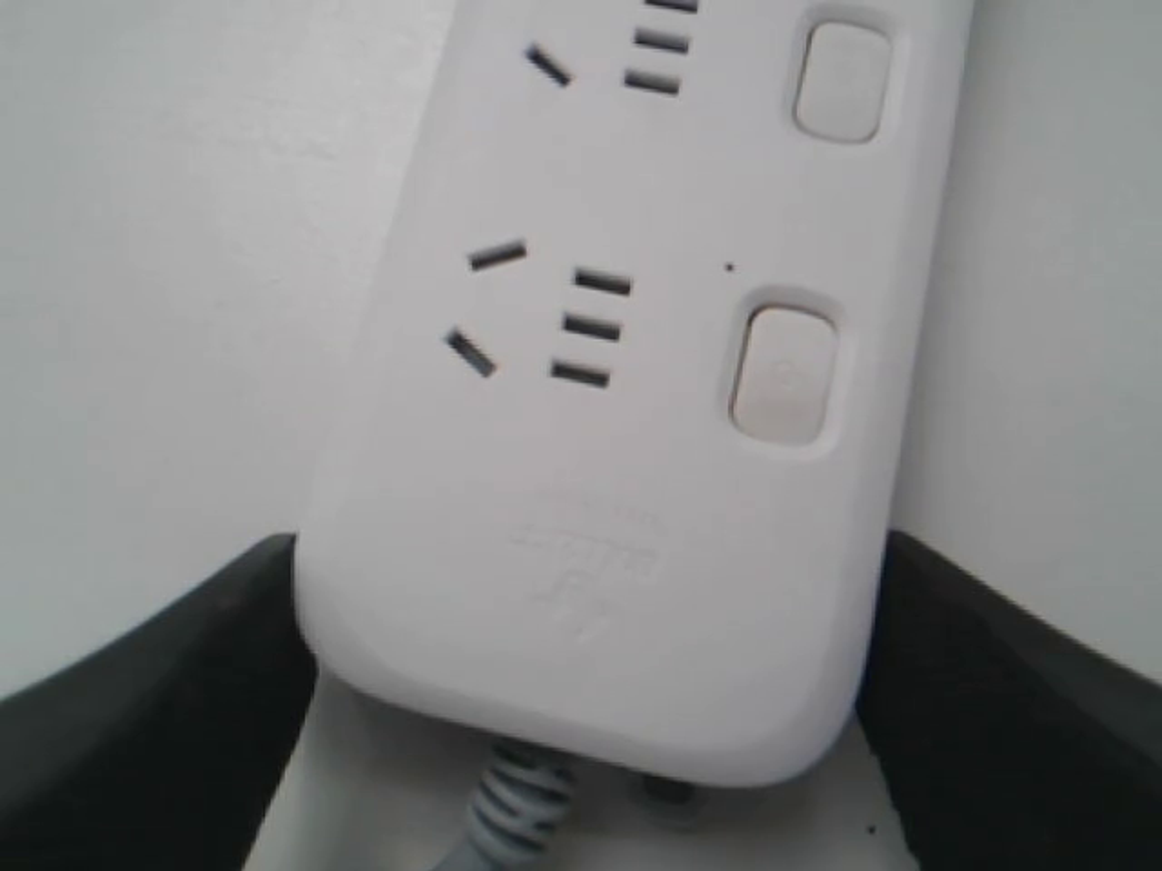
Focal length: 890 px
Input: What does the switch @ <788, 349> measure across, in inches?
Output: The switch @ <788, 349>: about 0.4 in.
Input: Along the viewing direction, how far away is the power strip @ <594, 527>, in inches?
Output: Roughly 4.2 in.
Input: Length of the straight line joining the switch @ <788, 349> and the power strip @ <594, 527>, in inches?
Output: It's about 1.3 in.
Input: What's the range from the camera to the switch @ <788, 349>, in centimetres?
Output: 11.4 cm, roughly.
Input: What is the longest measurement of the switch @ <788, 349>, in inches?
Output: It measures roughly 0.7 in.
